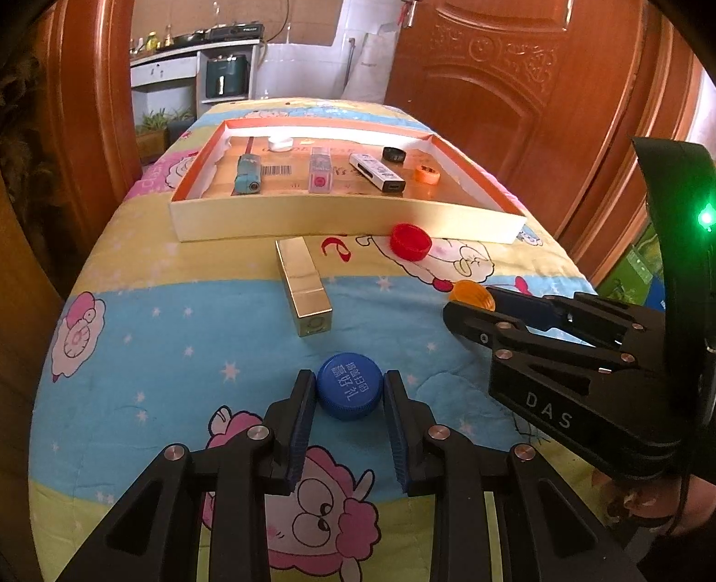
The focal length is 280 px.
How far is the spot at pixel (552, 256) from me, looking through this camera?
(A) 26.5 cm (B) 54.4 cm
A

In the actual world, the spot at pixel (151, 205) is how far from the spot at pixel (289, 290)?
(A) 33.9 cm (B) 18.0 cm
B

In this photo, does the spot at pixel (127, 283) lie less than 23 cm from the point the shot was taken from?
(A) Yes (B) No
A

